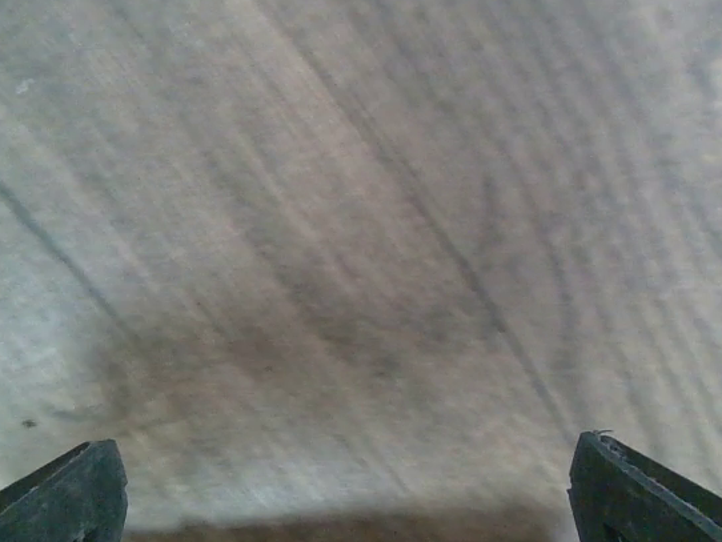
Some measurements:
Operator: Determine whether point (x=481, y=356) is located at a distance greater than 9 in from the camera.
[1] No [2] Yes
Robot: [1] No
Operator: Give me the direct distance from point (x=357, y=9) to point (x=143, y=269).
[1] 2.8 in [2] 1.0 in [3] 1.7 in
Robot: [1] 2.8 in
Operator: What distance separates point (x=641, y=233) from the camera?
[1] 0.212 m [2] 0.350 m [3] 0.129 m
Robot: [3] 0.129 m
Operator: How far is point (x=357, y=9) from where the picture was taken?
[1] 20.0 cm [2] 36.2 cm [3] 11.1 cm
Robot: [3] 11.1 cm
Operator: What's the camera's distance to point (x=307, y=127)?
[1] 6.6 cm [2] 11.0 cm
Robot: [2] 11.0 cm
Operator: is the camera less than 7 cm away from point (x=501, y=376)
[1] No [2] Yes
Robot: [1] No
